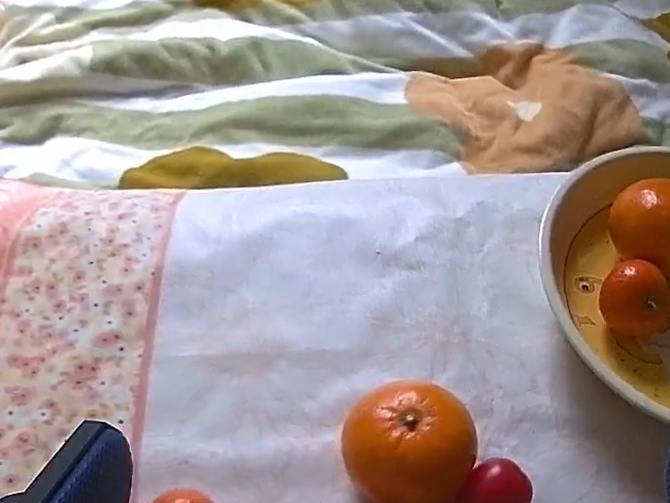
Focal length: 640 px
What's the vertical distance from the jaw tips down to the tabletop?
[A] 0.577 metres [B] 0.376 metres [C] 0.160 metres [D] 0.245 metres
C
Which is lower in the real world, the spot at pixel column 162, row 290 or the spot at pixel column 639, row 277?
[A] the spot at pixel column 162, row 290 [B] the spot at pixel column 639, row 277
A
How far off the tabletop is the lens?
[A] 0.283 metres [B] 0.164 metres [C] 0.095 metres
A
